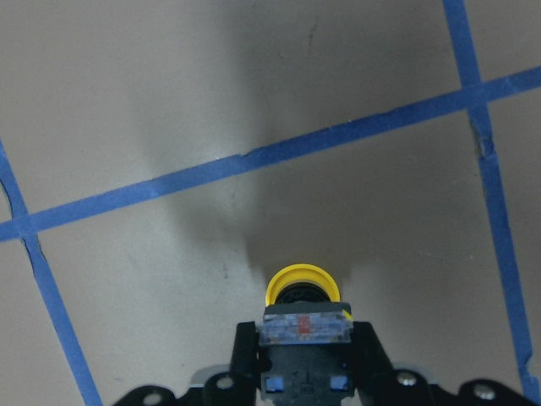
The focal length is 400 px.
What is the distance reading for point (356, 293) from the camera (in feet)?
0.714

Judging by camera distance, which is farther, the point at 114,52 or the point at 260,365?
the point at 114,52

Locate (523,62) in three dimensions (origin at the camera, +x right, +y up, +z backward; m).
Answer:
(0.122, 0.069, -0.194)

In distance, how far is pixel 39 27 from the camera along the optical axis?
193mm

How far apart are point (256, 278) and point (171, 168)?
75mm

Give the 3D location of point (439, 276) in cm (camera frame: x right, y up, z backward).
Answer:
(8.8, -4.0, -21.5)

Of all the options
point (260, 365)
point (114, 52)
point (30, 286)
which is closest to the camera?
point (260, 365)

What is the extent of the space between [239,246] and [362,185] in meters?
0.073

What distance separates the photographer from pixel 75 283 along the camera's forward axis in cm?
21.8

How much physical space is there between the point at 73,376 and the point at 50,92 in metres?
0.159

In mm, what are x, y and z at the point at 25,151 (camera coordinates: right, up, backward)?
(-131, 26, -205)

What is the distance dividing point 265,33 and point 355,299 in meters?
0.147

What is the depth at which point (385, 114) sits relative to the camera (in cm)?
19.9

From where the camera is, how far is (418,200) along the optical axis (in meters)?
0.207

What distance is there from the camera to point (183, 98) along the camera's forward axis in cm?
19.9

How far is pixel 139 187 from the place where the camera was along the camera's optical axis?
208mm

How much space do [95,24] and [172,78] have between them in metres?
0.044

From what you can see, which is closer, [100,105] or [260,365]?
[260,365]

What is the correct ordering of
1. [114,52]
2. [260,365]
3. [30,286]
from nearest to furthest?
[260,365]
[114,52]
[30,286]

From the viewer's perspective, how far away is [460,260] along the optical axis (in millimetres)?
213

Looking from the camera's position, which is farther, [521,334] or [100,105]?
[521,334]

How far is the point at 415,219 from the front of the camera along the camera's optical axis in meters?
0.209

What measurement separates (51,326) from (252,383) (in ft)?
0.530
